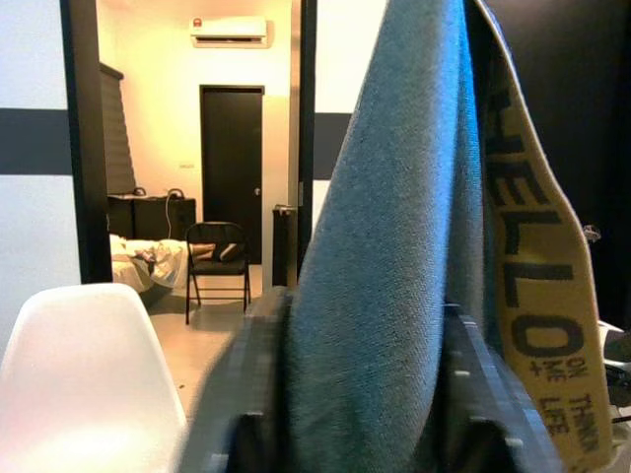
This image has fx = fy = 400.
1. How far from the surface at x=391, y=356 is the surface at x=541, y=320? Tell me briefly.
The surface at x=541, y=320 and the surface at x=391, y=356 are 63mm apart.
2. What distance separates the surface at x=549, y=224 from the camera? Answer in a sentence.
The camera sees the surface at x=549, y=224 at a depth of 103mm.
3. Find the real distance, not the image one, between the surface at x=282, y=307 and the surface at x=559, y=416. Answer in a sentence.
In the real scene, the surface at x=282, y=307 and the surface at x=559, y=416 are separated by 79mm, point to point.
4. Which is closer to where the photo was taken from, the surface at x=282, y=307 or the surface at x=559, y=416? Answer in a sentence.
Of the surface at x=282, y=307 and the surface at x=559, y=416, the shallower in depth is the surface at x=282, y=307.
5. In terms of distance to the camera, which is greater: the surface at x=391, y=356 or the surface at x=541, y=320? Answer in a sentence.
From the camera's viewpoint, the farther of the surface at x=391, y=356 and the surface at x=541, y=320 is the surface at x=541, y=320.
